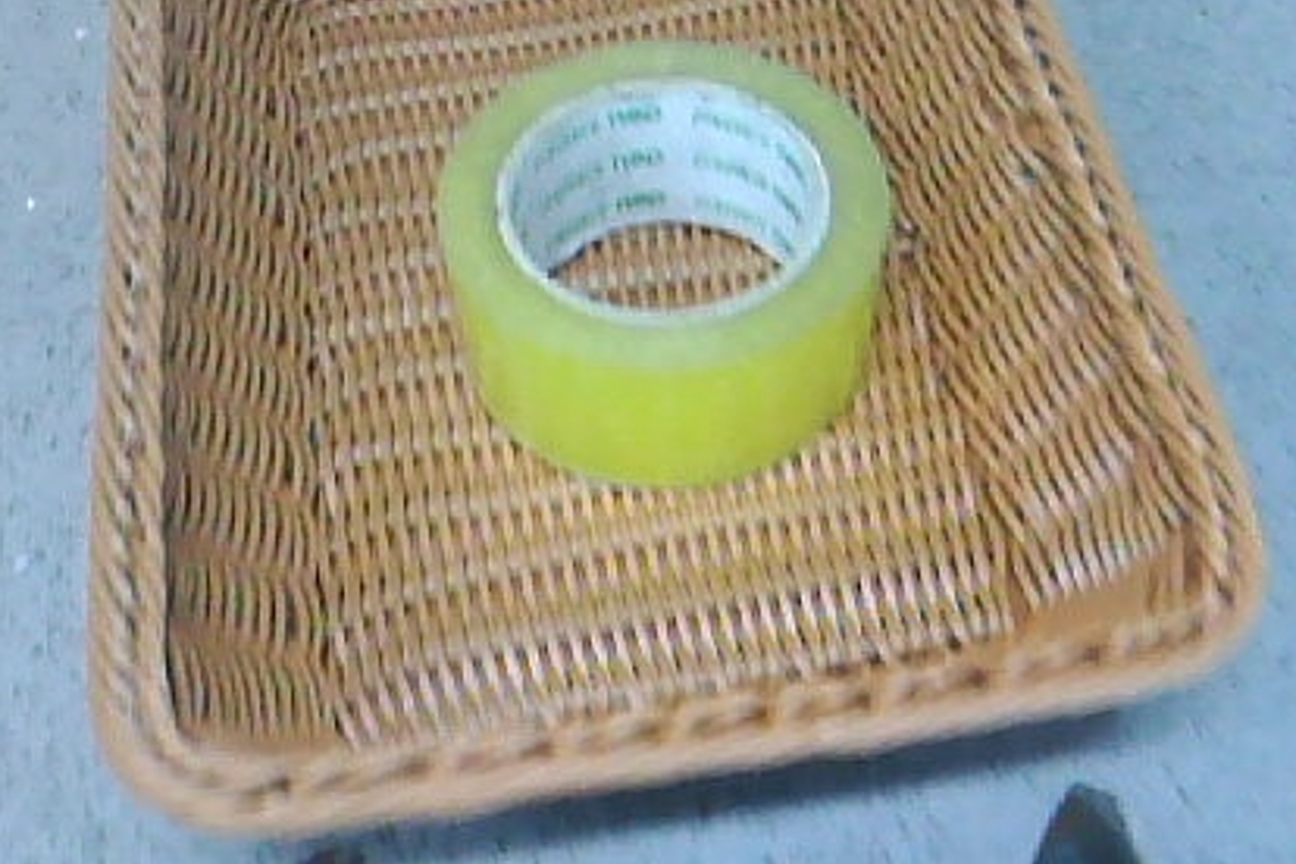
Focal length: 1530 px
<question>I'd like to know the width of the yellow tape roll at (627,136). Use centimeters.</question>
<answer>10.2 cm</answer>
